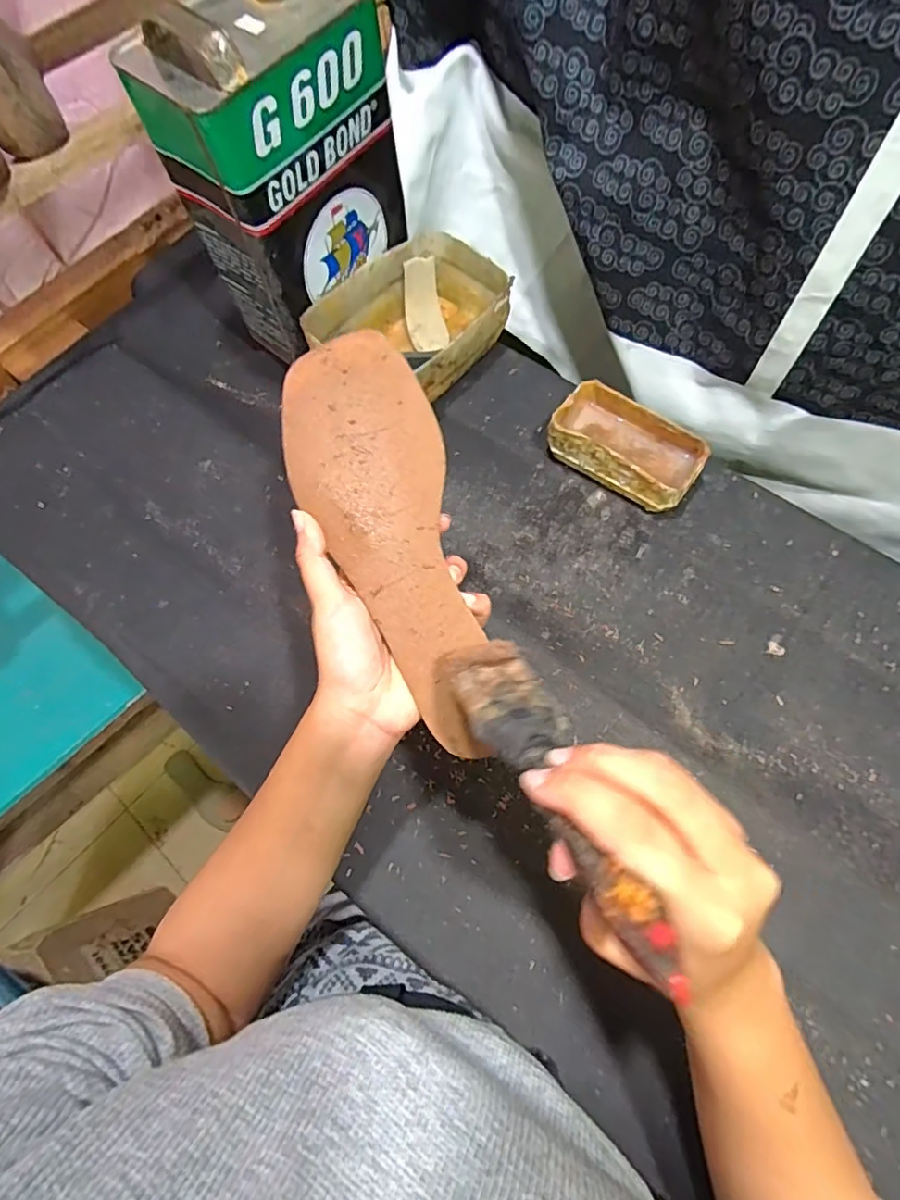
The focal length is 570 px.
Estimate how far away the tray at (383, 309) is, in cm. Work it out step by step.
Opposite edges: (313, 348), (429, 233)
Physical size parallel to the image plane ≈ 15.6 cm
Size in pixels = √((429 - 313)² + (348 - 233)²) = 163 px
Depth = focal length · physical size / size in pixels = 570 · 15.6 / 163 = 54.6 cm
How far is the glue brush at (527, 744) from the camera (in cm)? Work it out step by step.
Opposite edges: (448, 658), (686, 990)
Physical size parallel to the image plane ≈ 16.2 cm
Size in pixels = √((686 - 448)² + (990 - 658)²) = 408 px
Depth = focal length · physical size / size in pixels = 570 · 16.2 / 408 = 22.6 cm
